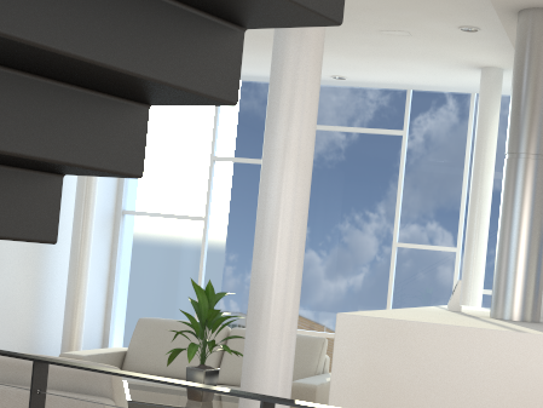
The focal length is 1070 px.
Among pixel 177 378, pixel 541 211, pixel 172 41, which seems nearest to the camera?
pixel 172 41

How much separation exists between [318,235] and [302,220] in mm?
5309

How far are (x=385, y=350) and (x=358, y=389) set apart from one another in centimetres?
16

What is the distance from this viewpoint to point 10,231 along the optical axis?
2484 mm

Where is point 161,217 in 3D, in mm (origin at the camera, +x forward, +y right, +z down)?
(8791, -882, 111)

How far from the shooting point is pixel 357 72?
7.73 m

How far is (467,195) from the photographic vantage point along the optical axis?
8.04m

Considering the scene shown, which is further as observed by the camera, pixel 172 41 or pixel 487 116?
pixel 487 116

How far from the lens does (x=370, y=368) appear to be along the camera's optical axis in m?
3.66

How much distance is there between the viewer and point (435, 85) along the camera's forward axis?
791cm

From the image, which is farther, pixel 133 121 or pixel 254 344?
pixel 254 344

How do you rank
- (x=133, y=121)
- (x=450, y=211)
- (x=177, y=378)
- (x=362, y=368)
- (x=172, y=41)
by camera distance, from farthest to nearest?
(x=450, y=211) > (x=177, y=378) > (x=362, y=368) > (x=133, y=121) > (x=172, y=41)

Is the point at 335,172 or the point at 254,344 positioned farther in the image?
the point at 335,172

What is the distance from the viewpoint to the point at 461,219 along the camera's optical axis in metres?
8.01

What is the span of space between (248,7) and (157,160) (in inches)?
267

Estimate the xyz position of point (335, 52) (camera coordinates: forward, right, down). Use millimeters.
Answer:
(7121, 426, -994)

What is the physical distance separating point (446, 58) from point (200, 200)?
8.71 feet

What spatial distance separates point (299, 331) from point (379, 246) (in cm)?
91

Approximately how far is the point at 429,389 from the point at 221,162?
527 cm

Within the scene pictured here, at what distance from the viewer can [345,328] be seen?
3.70m

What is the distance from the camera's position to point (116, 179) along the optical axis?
888 cm

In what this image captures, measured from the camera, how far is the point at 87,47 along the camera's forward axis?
6.46 ft

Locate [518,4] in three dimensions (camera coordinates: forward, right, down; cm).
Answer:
(458, 106, -86)
